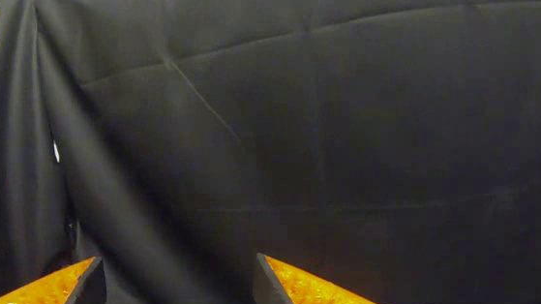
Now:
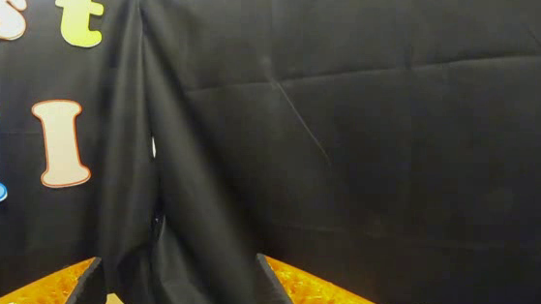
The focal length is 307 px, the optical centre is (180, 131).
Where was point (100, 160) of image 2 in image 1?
[0, 166]
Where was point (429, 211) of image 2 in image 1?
[355, 173]
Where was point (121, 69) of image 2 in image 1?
[16, 70]
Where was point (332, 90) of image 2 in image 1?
[230, 63]
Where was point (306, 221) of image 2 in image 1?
[222, 203]
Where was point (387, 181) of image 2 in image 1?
[302, 149]
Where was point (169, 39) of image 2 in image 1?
[62, 33]
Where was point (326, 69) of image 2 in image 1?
[222, 42]
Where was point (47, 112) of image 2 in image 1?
out of view
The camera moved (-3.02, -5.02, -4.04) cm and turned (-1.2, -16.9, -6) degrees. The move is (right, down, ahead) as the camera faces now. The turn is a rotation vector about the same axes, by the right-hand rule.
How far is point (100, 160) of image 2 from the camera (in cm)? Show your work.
Same point in image 1: (0, 166)
Lens distortion: too large to triangulate
Depth ≈ 103.6 cm
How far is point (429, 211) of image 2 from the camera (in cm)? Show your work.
Same point in image 1: (355, 173)
Lens distortion: too large to triangulate
Depth ≈ 40.3 cm
